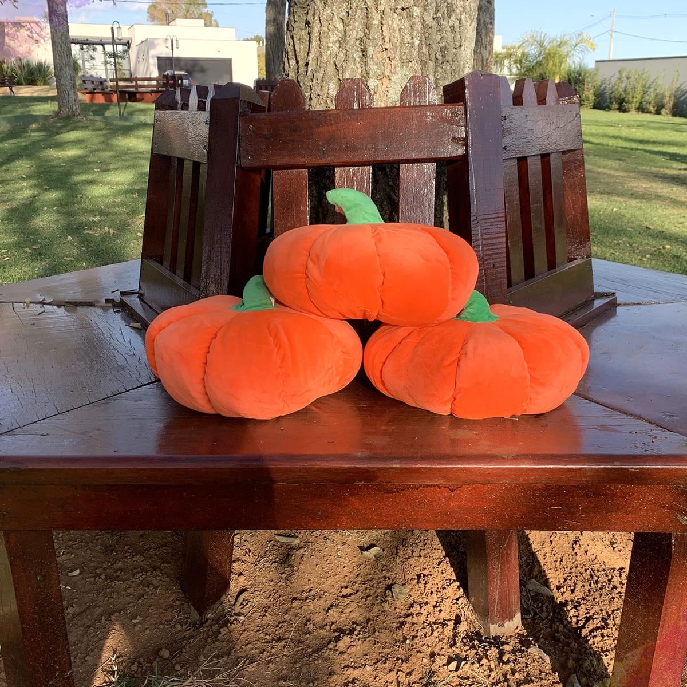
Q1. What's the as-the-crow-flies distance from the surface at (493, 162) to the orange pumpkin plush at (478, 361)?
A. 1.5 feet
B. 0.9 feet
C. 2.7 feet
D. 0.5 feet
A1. A. 1.5 feet

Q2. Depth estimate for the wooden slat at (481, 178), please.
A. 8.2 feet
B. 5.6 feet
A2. B. 5.6 feet

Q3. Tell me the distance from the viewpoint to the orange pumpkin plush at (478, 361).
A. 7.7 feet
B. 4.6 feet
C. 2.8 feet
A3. B. 4.6 feet

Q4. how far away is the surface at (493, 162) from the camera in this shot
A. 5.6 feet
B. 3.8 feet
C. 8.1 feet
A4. A. 5.6 feet

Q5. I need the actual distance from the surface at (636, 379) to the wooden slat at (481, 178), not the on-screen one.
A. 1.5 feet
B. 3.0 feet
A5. A. 1.5 feet

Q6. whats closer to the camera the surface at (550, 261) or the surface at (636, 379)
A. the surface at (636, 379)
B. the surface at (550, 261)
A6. A. the surface at (636, 379)

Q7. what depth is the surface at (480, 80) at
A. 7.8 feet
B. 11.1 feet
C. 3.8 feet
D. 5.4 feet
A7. D. 5.4 feet

